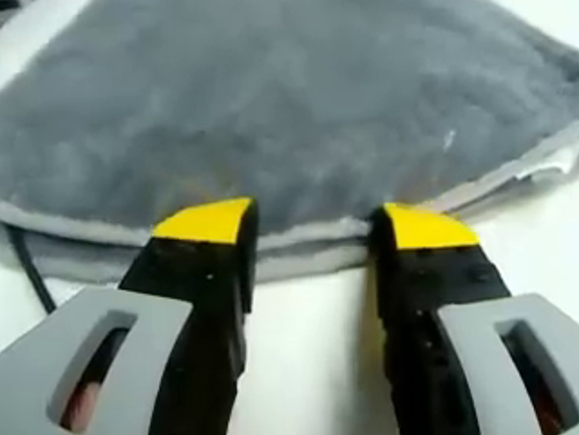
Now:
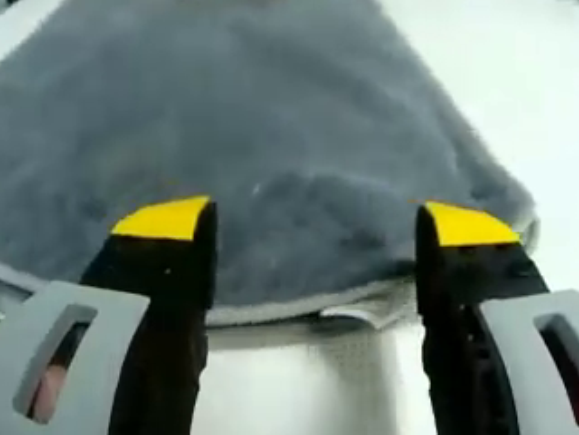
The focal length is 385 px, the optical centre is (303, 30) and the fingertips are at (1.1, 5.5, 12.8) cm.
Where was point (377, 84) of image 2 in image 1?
[451, 11]
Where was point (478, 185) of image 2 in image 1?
[570, 71]
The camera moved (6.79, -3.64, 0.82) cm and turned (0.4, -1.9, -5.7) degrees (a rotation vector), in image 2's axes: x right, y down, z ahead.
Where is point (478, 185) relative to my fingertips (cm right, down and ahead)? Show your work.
Match in image 1: (570, 71)
Lens distortion: too large to triangulate
Depth ≈ 17.0 cm
Right of the camera ≈ 8.9 cm
Down from the camera ≈ 7.9 cm
From the fingertips = (right, down, depth) - fingertips = (8.9, 7.9, 17.0) - (1.1, 5.5, 12.8) = (7.8, 2.4, 4.2) cm
Between the fingers? no
